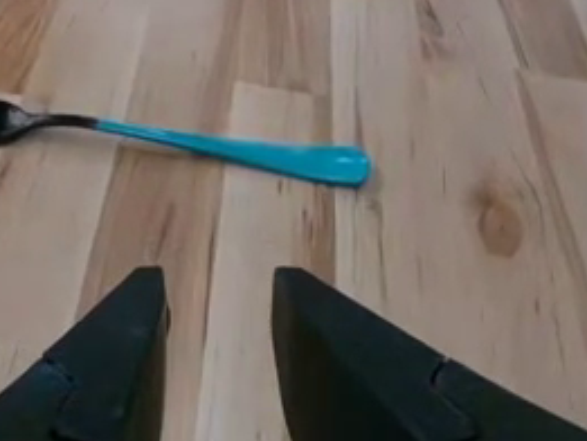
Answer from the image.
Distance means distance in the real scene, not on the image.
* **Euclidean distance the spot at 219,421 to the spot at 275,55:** 17.8 cm
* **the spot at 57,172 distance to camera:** 26.6 cm
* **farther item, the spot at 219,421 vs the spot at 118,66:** The spot at 118,66
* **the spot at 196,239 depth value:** 26.3 cm
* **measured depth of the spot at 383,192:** 29.9 cm
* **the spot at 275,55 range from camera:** 33.7 cm
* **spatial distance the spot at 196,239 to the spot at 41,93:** 9.5 cm
